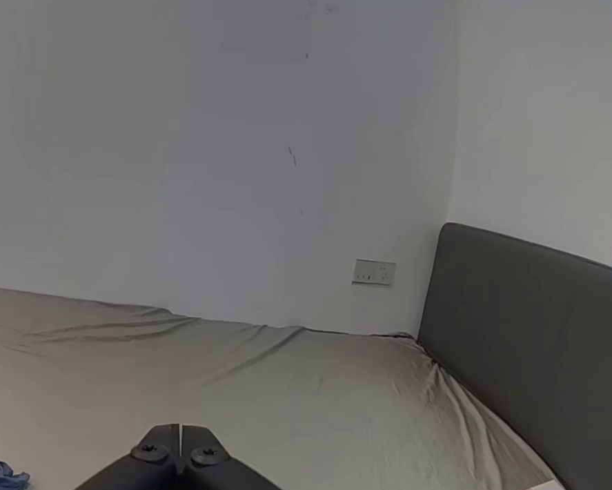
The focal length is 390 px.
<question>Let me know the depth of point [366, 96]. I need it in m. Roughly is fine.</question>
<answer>1.47 m</answer>
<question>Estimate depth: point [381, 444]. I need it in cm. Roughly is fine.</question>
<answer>87 cm</answer>
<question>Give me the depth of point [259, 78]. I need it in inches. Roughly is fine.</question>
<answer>54 in</answer>
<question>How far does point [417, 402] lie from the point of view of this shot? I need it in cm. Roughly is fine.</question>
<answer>111 cm</answer>
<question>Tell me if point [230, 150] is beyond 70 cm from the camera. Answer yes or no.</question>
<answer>Yes</answer>
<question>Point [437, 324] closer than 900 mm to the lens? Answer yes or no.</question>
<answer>No</answer>
